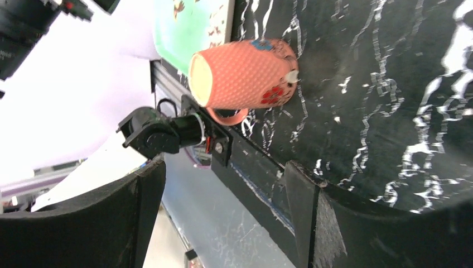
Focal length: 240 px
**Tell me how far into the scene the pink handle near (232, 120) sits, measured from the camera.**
0.328 metres

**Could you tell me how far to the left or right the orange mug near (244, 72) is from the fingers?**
right by 0.016 metres

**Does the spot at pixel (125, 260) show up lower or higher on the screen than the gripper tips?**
lower

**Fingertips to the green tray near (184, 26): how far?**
0.398 metres

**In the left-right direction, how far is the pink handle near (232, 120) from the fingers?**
right by 0.003 metres

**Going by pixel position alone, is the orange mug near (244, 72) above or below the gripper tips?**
above

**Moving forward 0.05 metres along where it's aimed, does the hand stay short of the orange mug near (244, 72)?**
yes

